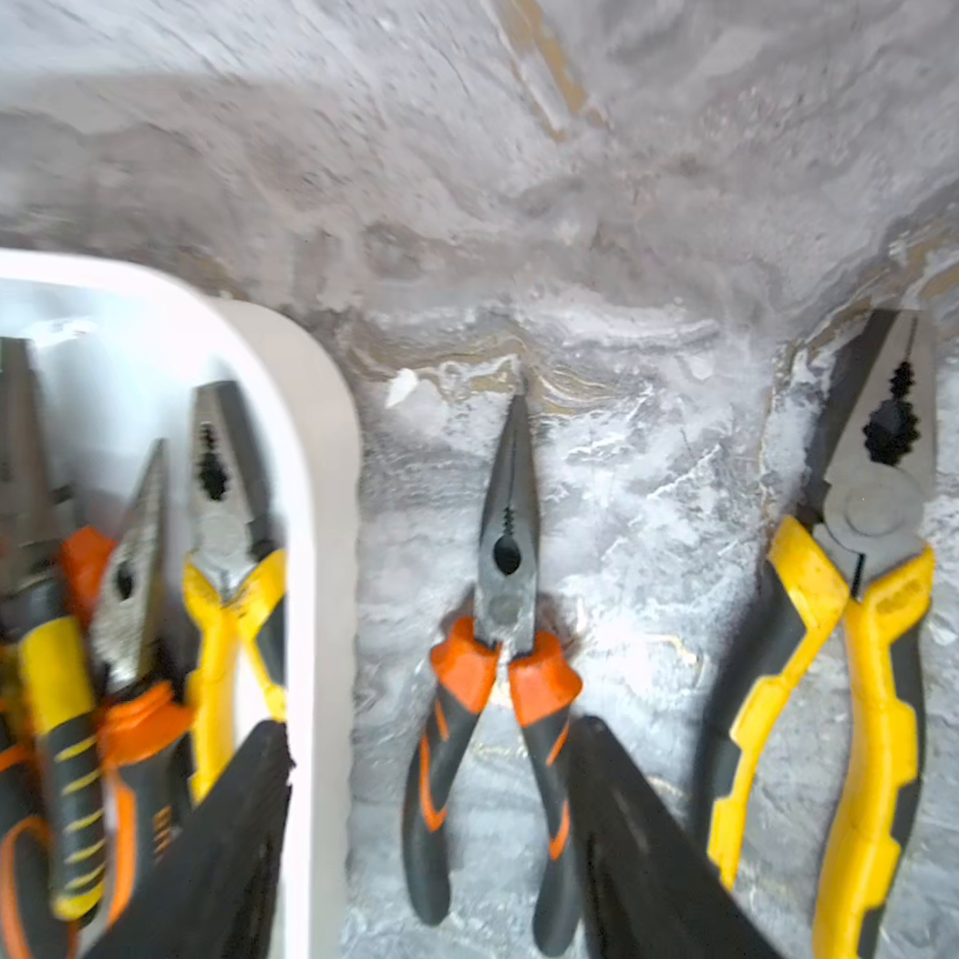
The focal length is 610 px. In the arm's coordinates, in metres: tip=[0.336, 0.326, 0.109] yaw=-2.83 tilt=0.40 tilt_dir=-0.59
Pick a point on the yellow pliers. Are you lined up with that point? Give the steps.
Yellow pliers: pixel (849, 561)
Going straight down, the gripper lands at: (514, 555)
Offset right in the picture ≈ 0.082 m
Offset up in the picture ≈ 0.007 m
Picture right, in the arm's axes = (cos(yaw), sin(yaw)) = (cos(-2.83), sin(-2.83)) = (-0.952, -0.307)
Picture up, in the arm's axes = (-sin(yaw), cos(yaw)) = (0.307, -0.952)
Move = offset right × picture right + offset up × picture up = 0.082 × (-0.952, -0.307) + 0.007 × (0.307, -0.952) = (-0.076, -0.032) m
Goal = tip + move = (0.336, 0.326) + (-0.076, -0.032) = (0.260, 0.294) m
Length of the move = √((-0.076)² + (-0.032)²) = 0.082 m
Lined up (within 0.02 m)? 0.082 ≥ 0.02, so no
